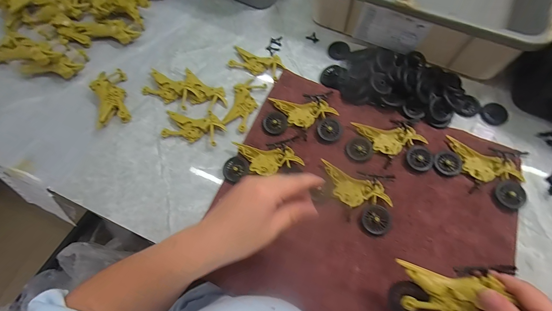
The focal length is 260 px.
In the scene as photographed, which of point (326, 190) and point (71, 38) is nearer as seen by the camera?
point (326, 190)

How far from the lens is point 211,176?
38.5cm

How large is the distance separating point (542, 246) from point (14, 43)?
885 millimetres

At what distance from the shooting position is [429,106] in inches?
15.82

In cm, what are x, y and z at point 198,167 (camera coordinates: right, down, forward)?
(-11.6, 1.8, 39.3)

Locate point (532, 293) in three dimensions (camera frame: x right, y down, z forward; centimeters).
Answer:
(22.8, 12.2, 23.3)

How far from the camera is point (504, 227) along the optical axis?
0.347 metres

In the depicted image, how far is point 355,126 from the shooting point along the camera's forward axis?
0.401m

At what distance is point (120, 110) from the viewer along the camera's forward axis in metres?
0.418

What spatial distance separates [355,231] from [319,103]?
196 millimetres

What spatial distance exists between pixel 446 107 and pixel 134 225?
1.604 ft

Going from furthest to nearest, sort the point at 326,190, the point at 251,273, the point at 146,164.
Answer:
the point at 146,164, the point at 326,190, the point at 251,273

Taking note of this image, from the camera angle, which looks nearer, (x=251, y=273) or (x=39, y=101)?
(x=251, y=273)

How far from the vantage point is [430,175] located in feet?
1.228

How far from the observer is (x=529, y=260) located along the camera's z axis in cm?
33.4

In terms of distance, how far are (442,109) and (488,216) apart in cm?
16.3

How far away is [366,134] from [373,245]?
157 millimetres

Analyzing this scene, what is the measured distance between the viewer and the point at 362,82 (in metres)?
0.419

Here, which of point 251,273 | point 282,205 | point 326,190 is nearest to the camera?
point 282,205

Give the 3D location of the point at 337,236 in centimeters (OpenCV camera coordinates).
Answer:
(8.1, 10.6, 34.4)

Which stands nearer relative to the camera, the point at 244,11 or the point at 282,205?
the point at 282,205

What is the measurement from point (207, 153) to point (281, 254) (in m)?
0.185

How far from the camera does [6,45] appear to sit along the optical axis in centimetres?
47.6
